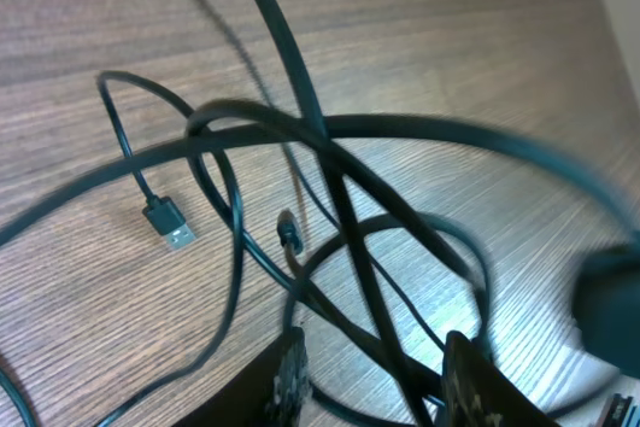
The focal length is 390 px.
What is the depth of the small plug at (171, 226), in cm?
20.8
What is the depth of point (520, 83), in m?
0.45
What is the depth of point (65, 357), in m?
0.18
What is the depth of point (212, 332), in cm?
21.7
